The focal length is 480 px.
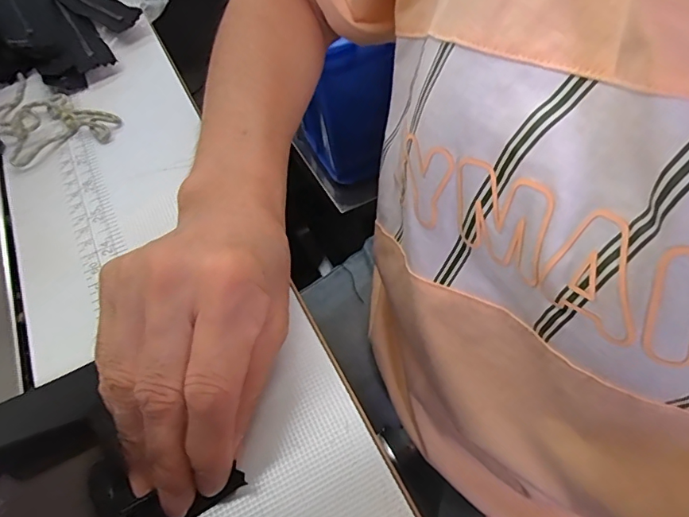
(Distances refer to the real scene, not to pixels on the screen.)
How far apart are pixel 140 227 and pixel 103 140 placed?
7.9 cm

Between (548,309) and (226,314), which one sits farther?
(548,309)

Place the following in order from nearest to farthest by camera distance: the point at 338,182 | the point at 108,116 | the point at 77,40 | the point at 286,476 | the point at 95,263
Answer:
the point at 286,476 < the point at 95,263 < the point at 108,116 < the point at 77,40 < the point at 338,182

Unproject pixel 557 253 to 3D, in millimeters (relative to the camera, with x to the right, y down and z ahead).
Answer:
(77, -2, 174)

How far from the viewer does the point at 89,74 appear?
0.33 m

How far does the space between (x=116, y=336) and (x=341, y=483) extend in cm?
9.8

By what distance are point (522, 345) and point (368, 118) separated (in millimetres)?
431

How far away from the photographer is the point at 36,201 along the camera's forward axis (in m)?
0.27

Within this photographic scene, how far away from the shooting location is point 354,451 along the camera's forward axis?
0.18 m

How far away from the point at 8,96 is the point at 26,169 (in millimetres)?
88

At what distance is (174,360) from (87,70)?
0.870ft

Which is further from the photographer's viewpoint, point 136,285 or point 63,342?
point 63,342

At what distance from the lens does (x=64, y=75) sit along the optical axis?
330 mm

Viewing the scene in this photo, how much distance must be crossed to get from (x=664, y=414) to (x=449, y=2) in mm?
180

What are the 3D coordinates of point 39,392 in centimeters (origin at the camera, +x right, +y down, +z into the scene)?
(-13.0, 5.7, 20.3)

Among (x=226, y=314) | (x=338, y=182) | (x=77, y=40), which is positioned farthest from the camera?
(x=338, y=182)

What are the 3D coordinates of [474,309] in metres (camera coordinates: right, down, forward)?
(0.065, 0.026, 0.240)

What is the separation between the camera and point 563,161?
169mm

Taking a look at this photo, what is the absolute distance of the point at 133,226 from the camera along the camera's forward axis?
0.839 feet

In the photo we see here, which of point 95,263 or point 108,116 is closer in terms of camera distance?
point 95,263

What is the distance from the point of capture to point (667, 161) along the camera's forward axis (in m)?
0.14

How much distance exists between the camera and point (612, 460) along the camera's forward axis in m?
0.22

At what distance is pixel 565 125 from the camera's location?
16.9cm
